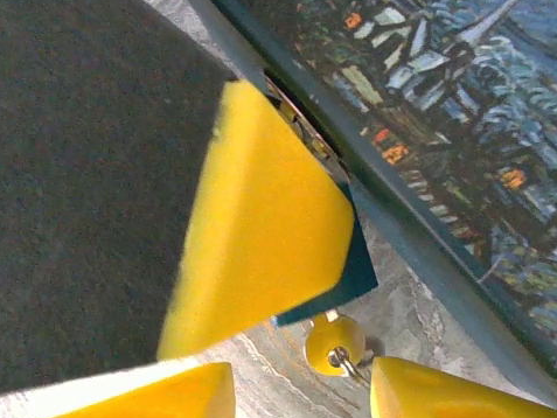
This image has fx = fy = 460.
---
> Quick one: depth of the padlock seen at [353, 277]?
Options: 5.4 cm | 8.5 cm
8.5 cm
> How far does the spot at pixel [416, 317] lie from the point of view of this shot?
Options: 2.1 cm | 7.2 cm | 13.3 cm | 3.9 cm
13.3 cm
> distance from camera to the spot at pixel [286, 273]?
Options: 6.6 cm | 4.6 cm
6.6 cm
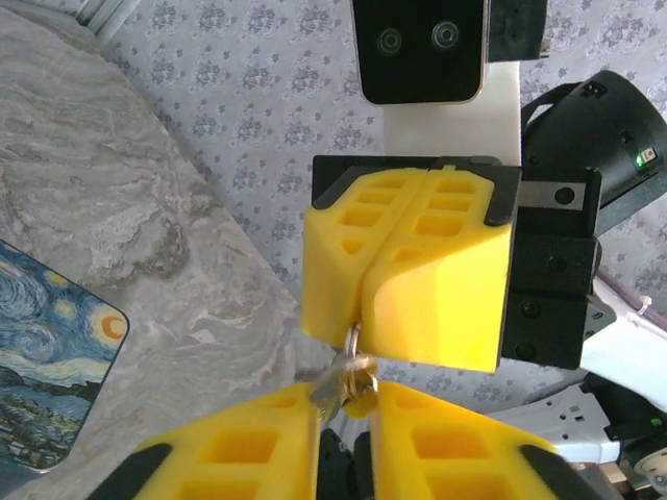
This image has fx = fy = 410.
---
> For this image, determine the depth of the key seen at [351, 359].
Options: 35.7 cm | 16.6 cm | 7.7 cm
7.7 cm
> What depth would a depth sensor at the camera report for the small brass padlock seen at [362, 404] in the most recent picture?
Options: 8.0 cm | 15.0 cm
8.0 cm
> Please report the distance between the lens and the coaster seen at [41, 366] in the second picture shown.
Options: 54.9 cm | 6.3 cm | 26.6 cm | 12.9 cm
26.6 cm
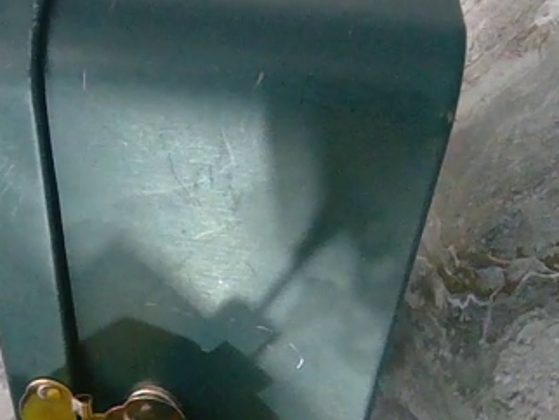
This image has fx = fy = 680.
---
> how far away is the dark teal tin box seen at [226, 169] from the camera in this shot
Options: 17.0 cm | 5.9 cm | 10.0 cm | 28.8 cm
10.0 cm
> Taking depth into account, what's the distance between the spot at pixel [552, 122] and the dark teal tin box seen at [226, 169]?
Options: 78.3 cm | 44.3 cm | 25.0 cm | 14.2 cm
14.2 cm
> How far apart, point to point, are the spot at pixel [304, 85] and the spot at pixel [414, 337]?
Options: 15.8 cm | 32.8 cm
15.8 cm
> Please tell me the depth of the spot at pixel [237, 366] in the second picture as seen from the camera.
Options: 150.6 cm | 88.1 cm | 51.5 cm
51.5 cm
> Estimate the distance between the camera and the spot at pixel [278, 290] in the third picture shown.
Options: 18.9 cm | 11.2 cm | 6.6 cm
11.2 cm
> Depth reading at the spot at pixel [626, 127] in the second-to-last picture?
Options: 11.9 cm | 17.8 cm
17.8 cm
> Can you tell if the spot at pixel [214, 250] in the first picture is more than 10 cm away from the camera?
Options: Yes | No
No
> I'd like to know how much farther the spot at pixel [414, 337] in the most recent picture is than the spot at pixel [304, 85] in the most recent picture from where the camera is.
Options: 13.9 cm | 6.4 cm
13.9 cm
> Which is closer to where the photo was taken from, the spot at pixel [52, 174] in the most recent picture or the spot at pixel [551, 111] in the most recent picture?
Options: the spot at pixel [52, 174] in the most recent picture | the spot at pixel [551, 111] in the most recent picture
the spot at pixel [52, 174] in the most recent picture
